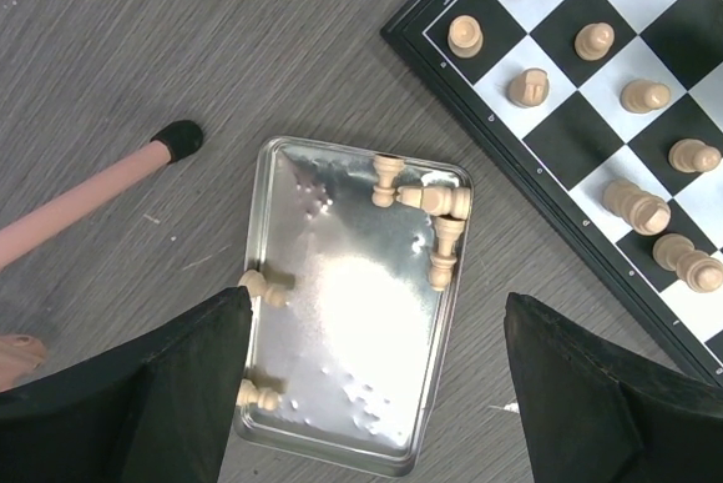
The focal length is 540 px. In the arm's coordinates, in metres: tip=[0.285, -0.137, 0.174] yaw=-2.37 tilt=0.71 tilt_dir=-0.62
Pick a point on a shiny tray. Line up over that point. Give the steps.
Shiny tray: at (355, 358)
Going straight down, the gripper lands at: (421, 219)
Error right in the image ≈ -0.039 m
Error up in the image ≈ -0.088 m
Image right, in the arm's axes = (cos(yaw), sin(yaw)) = (cos(-2.37), sin(-2.37)) = (-0.717, -0.697)
Image up, in the arm's axes = (-sin(yaw), cos(yaw)) = (0.697, -0.717)
Move = error right × image right + error up × image up = -0.039 × (-0.717, -0.697) + (-0.088) × (0.697, -0.717) = (-0.033, 0.090) m
New position = tip + move = (0.285, -0.137) + (-0.033, 0.090) = (0.252, -0.047) m
Length of the move = √((-0.033)² + 0.090²) = 0.096 m
Lined up before the move (within 0.02 m)? 0.096 ≥ 0.02, so no
